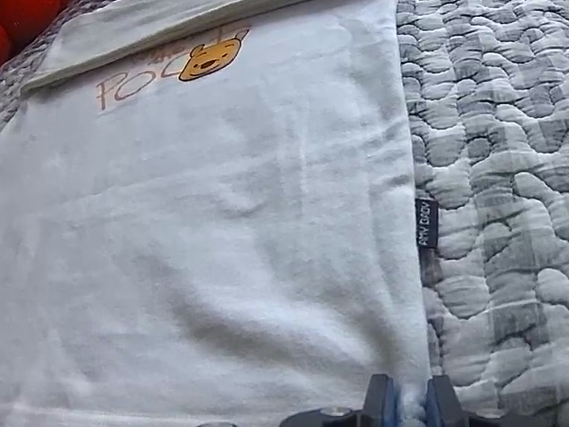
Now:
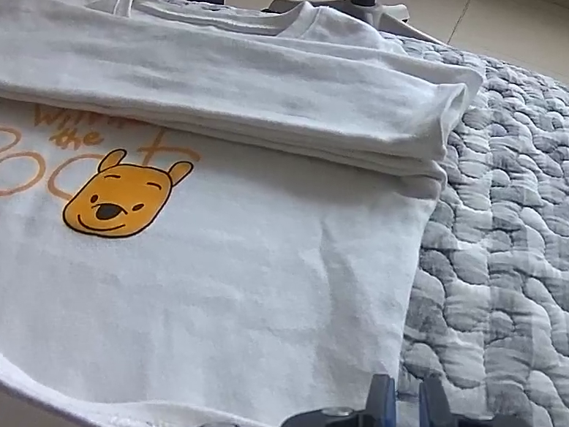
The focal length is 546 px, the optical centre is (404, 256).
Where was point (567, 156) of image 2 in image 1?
out of view
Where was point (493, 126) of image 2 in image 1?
out of view
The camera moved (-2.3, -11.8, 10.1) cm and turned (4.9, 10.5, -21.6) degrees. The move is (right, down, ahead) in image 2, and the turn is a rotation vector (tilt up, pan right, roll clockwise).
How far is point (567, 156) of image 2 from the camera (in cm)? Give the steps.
Same point in image 1: out of view, so can't triangulate
Depth by eye ≈ 32.1 cm
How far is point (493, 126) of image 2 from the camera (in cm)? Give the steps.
Same point in image 1: out of view, so can't triangulate
Depth by eye ≈ 32.5 cm
